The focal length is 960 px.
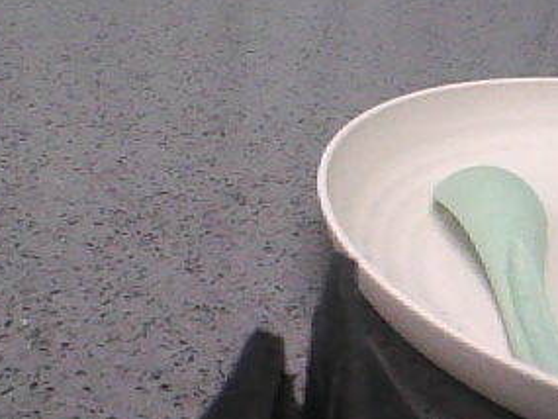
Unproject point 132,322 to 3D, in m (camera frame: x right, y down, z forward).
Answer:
(-0.042, 0.032, 0.275)

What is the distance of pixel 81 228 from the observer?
0.32 metres

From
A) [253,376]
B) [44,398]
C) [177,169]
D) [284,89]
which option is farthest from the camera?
[284,89]

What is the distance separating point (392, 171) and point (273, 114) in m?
0.10

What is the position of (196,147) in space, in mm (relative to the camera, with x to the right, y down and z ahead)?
(-33, -25, 390)

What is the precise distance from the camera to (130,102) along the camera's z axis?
43.2 cm

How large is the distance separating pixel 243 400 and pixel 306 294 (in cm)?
18.9

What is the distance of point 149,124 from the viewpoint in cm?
40.9

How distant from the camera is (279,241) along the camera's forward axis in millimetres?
321

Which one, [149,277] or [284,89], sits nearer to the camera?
[149,277]

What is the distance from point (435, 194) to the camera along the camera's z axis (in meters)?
0.33

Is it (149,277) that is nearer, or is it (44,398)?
(44,398)

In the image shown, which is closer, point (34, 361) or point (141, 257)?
point (34, 361)

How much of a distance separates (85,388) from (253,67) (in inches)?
10.57

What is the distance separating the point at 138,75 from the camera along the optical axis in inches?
18.28

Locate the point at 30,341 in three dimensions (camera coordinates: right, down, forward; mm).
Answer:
(-67, 36, 264)

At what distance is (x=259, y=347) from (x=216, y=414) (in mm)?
20

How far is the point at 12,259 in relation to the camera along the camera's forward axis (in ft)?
0.99

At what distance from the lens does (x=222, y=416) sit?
99 mm

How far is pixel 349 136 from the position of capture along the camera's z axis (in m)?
0.33

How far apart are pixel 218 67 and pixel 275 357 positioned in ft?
1.24

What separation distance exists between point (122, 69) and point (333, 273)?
360 millimetres

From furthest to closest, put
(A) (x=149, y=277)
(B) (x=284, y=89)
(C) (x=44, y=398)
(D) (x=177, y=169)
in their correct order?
(B) (x=284, y=89) > (D) (x=177, y=169) > (A) (x=149, y=277) > (C) (x=44, y=398)
